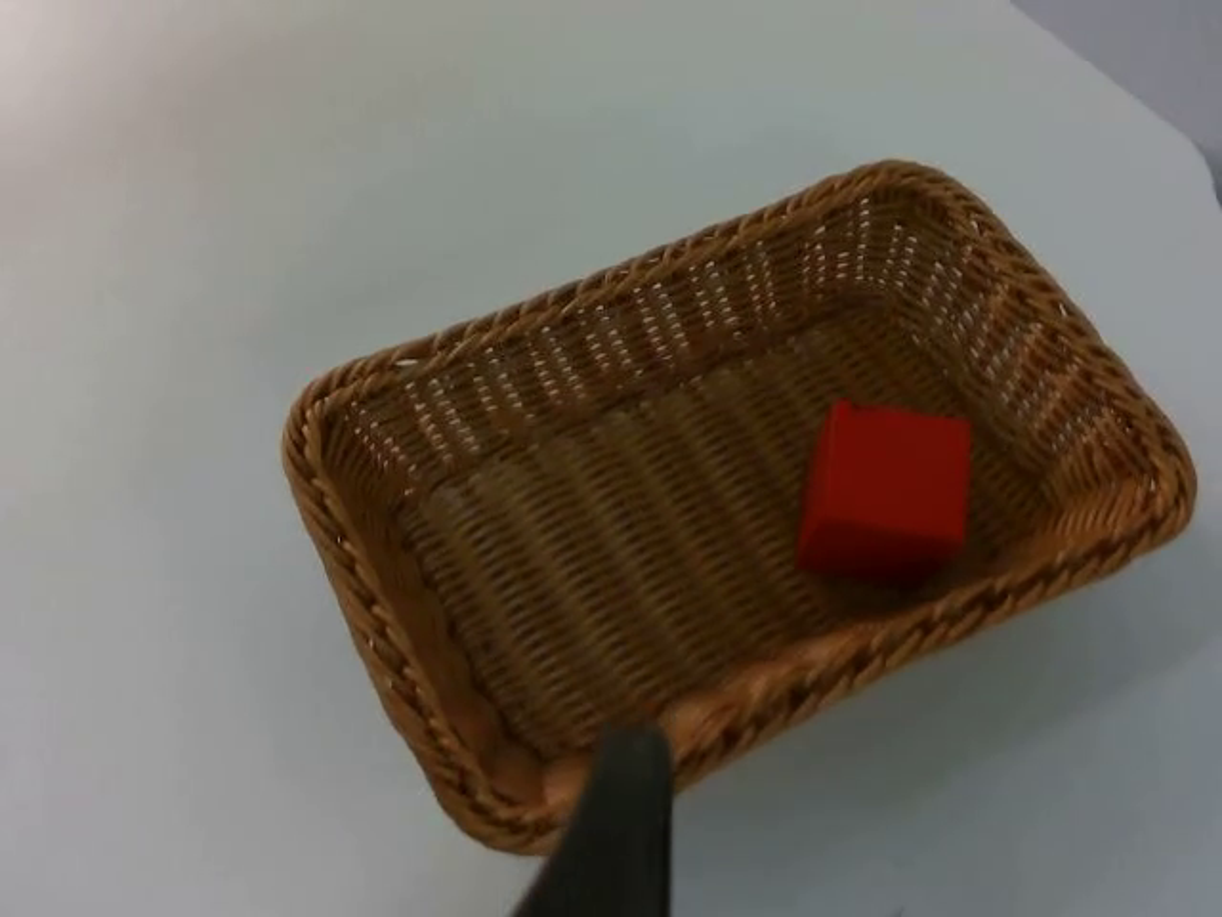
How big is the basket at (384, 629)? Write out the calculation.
Physical size ≈ 29.5 cm
Opposite edges: (358, 648), (1081, 315)
Size in the image = √((1081 − 358)² + (648 − 315)²) = 796 px
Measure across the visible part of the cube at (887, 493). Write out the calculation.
Physical size ≈ 6.6 cm
Opposite edges: (874, 581), (900, 407)
Size in the image = √((900 − 874)² + (581 − 407)²) = 176 px
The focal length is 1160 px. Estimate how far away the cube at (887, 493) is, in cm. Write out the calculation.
Depth = focal length × physical size / size in the image = 1160 × 6.6 / 176 = 43.5 cm
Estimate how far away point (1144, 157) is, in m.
0.583
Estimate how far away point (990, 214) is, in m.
0.468
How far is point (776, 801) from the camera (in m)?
0.418
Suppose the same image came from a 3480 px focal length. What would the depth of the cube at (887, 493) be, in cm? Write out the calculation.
Depth = focal length × physical size / size in the image = 3480 × 6.6 / 176 = 130.5 cm
